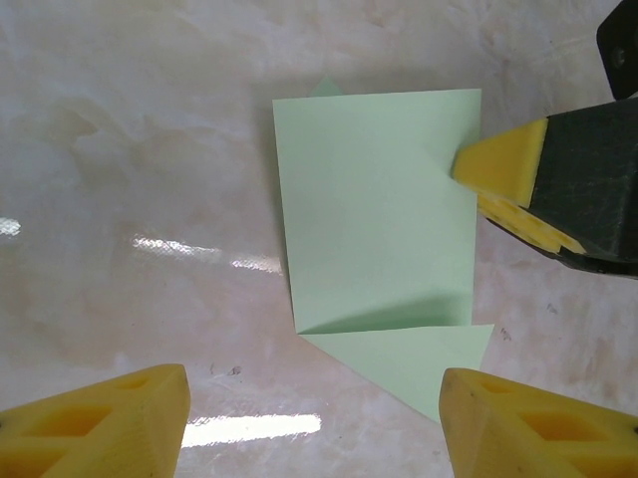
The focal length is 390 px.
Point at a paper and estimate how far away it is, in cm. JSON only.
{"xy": [380, 223], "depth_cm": 18.0}
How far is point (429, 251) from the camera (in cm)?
19.0
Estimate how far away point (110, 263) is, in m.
0.139
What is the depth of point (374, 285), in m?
0.186
